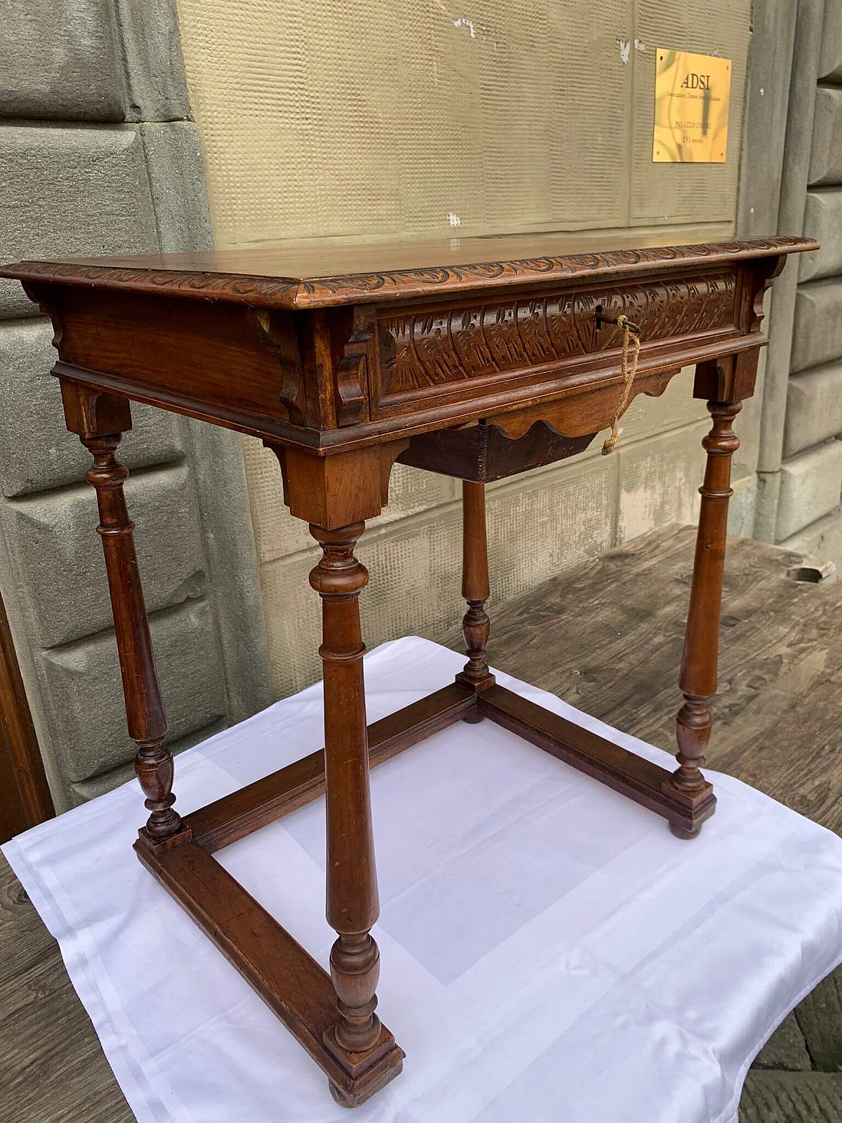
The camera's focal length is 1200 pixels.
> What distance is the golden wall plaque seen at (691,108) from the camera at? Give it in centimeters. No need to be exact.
258 cm
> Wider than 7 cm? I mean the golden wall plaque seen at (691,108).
yes
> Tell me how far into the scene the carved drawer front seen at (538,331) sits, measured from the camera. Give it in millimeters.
1185 mm
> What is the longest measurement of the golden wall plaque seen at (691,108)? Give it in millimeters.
236 mm
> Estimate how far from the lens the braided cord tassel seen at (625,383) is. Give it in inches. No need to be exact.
51 in
